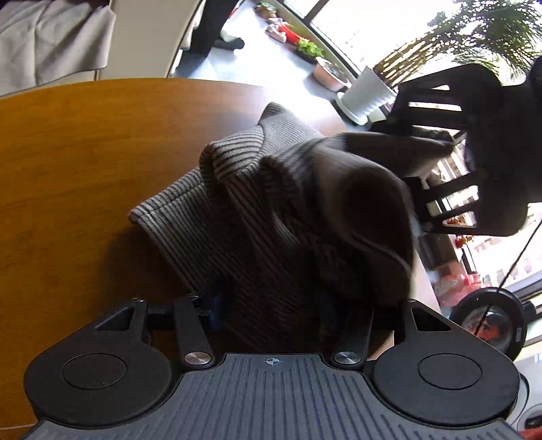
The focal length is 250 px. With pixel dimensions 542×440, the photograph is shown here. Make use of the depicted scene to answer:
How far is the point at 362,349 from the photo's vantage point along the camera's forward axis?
0.213 ft

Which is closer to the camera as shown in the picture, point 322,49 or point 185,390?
point 185,390

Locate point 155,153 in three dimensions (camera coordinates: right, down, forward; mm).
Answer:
(-93, -56, 183)

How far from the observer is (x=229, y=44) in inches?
52.22

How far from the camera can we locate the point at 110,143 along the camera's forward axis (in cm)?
16.3

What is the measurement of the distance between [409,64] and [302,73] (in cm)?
84.9

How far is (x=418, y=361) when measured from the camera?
0.170 ft

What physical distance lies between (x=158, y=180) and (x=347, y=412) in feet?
0.599

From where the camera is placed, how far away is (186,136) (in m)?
0.207

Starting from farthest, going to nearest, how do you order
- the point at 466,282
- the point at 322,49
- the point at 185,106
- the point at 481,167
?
the point at 322,49 → the point at 466,282 → the point at 185,106 → the point at 481,167

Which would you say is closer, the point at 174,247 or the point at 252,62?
the point at 174,247

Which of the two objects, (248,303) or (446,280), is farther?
(446,280)

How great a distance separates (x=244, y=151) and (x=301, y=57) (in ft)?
7.723

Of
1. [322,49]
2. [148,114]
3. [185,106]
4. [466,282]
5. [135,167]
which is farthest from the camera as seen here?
[322,49]

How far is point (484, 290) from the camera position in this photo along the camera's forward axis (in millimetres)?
968

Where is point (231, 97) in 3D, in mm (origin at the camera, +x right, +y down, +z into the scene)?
(-47, -143, 264)

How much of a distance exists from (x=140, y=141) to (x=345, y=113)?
1834 millimetres

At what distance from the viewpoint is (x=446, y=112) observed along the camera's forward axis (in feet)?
0.436

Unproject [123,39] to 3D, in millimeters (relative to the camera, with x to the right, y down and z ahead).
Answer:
(-376, -464, 429)

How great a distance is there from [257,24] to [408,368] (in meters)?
2.734

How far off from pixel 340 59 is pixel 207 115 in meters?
2.358

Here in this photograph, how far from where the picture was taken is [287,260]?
128 mm

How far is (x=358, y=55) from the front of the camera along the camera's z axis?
193.5cm
